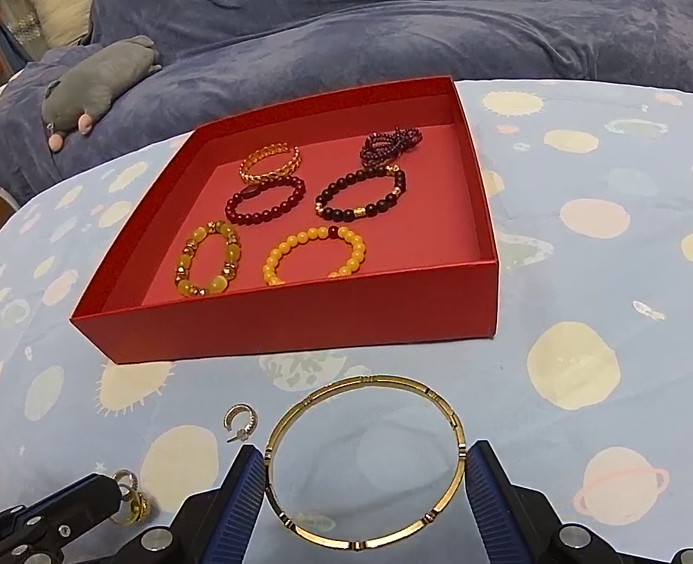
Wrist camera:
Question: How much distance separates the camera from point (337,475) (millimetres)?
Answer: 173 mm

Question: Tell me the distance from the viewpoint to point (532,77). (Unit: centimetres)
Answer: 75.9 cm

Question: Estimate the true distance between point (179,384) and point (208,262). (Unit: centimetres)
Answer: 10.1 cm

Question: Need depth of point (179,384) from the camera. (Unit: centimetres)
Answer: 23.2 cm

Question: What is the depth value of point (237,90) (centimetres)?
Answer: 87.9 cm

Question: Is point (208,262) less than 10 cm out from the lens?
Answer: No

